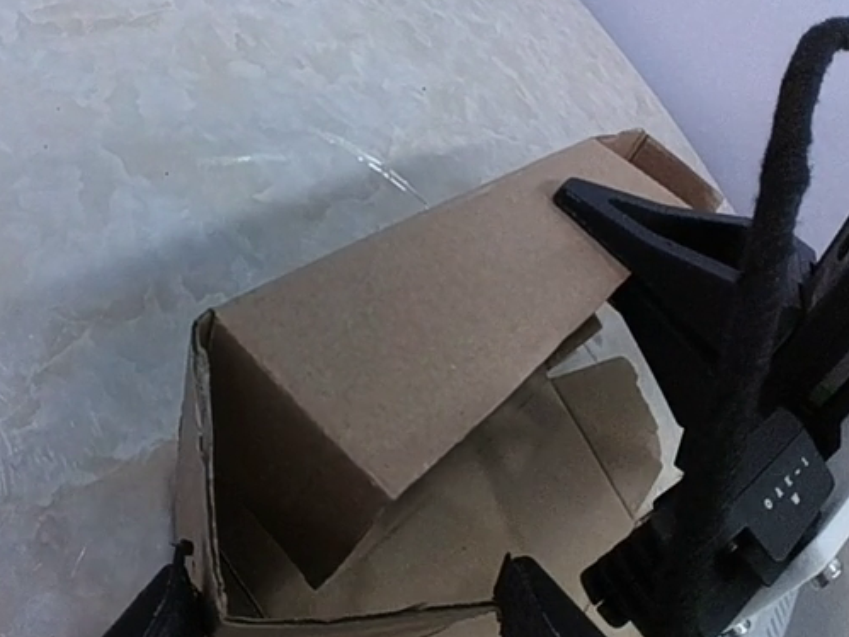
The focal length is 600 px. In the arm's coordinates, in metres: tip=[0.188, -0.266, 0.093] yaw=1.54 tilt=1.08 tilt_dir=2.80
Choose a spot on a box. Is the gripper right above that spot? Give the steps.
Box: at (347, 375)
Going straight down, the gripper lands at: (201, 600)
Gap right in the image: about -0.003 m
Gap up in the image: about 0.037 m
Image right, in the arm's axes = (cos(yaw), sin(yaw)) = (cos(1.54), sin(1.54)) = (0.031, 1.000)
Image up, in the arm's axes = (-sin(yaw), cos(yaw)) = (-1.000, 0.031)
Move = gap right * image right + gap up * image up = -0.003 * (0.031, 1.000) + 0.037 * (-1.000, 0.031) = (-0.037, -0.002) m
Goal = tip + move = (0.188, -0.266) + (-0.037, -0.002) = (0.151, -0.268) m
Distance to move = sqrt((-0.037)^2 + (-0.002)^2) = 0.037 m
Lined up (within 0.02 m)? 0.037 >= 0.02, so no
